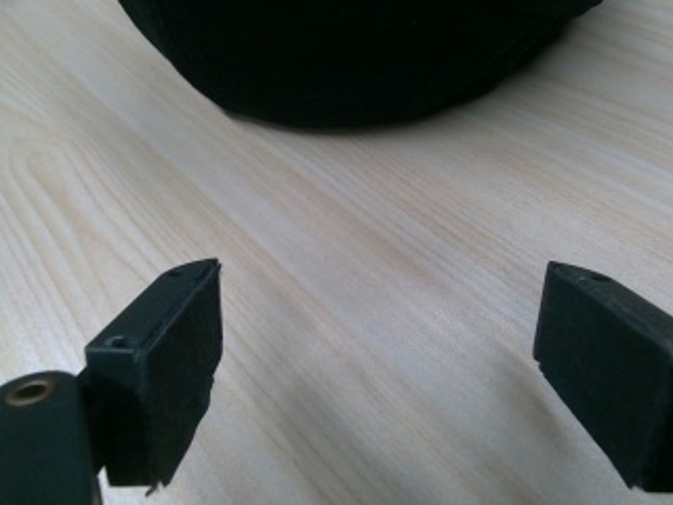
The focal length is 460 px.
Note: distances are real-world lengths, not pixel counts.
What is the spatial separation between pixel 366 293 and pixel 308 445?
4.2cm

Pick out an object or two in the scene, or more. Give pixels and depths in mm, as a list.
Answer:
- cap (352, 53): 146 mm

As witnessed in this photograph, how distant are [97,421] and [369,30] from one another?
126 millimetres

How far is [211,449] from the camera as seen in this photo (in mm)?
110

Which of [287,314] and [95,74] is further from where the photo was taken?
[95,74]

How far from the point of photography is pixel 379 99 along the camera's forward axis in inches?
6.06

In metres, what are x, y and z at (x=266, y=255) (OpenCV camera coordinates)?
(-0.021, 0.001, 0.139)

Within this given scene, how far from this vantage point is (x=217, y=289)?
3.69 inches

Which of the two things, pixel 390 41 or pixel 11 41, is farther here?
pixel 11 41

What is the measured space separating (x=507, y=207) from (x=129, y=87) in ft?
0.54

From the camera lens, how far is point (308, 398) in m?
0.11

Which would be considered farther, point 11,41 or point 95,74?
point 11,41

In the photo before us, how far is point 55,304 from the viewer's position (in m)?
0.14

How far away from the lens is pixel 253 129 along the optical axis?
0.17 metres

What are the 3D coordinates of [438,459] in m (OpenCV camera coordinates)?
(0.023, 0.047, 0.103)

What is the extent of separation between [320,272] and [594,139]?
98 mm

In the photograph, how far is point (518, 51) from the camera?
15.0 cm

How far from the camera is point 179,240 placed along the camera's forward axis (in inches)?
5.78
